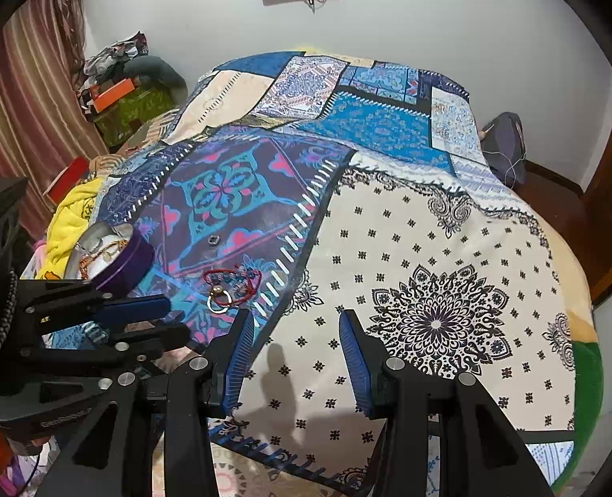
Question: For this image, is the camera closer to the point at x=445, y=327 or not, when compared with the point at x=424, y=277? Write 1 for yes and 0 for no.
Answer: 1

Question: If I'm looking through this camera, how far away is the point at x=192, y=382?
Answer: Measured from the camera, the point at x=192, y=382 is 2.4 inches away.

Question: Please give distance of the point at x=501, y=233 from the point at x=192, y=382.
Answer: The real-world distance between the point at x=501, y=233 and the point at x=192, y=382 is approximately 8.7 inches.

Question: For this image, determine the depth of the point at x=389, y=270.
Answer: The distance between the camera and the point at x=389, y=270 comes out to 7.1 inches.

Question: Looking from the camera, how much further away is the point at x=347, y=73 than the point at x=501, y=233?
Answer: Subtracting the depth of the point at x=501, y=233 from that of the point at x=347, y=73 gives 13.8 inches.

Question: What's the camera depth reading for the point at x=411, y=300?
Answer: The estimated depth of the point at x=411, y=300 from the camera is 6.4 inches.

